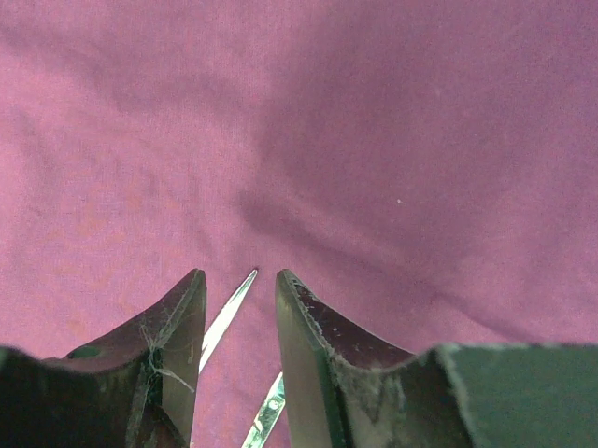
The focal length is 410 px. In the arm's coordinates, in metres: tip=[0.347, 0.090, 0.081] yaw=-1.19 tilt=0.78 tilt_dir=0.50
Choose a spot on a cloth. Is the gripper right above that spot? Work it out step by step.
Cloth: at (377, 145)
Where the gripper would land: (258, 248)
Error right in the picture ≈ 0.062 m
Error up in the picture ≈ 0.055 m
Picture right, in the arm's axes = (cos(yaw), sin(yaw)) = (cos(-1.19), sin(-1.19)) = (0.372, -0.928)
Picture up, in the arm's axes = (-sin(yaw), cos(yaw)) = (0.928, 0.372)
Move = error right · picture right + error up · picture up = 0.062 · (0.372, -0.928) + 0.055 · (0.928, 0.372) = (0.074, -0.037) m
Target = tip + move = (0.347, 0.090) + (0.074, -0.037) = (0.421, 0.053) m
Length of the move = √(0.074² + (-0.037)²) = 0.083 m
Lined up (within 0.02 m)? 0.083 ≥ 0.02, so no
